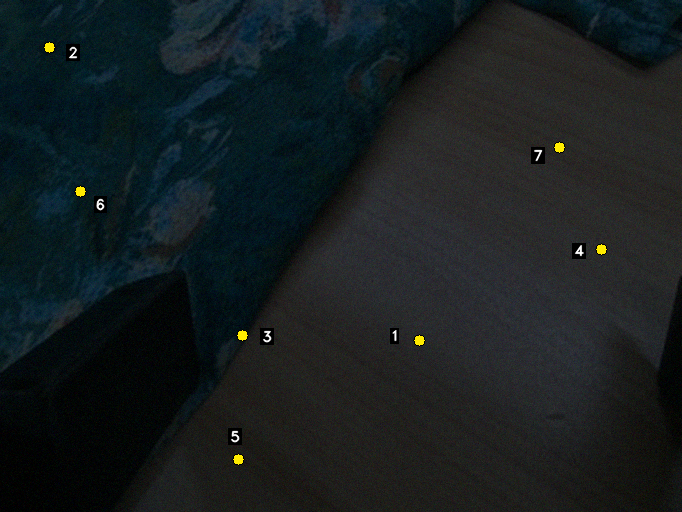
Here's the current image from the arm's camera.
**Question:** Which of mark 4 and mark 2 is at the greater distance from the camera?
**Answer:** mark 2

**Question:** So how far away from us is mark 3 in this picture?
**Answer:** 10.3 centimetres

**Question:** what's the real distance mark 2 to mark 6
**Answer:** 5.0 centimetres

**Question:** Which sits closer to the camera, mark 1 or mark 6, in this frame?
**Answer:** mark 1

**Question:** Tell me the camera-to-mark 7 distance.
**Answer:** 11.8 centimetres

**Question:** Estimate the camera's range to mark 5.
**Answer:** 9.2 centimetres

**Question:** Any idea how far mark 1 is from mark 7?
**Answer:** 6.3 centimetres

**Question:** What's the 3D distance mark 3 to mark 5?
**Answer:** 2.4 centimetres

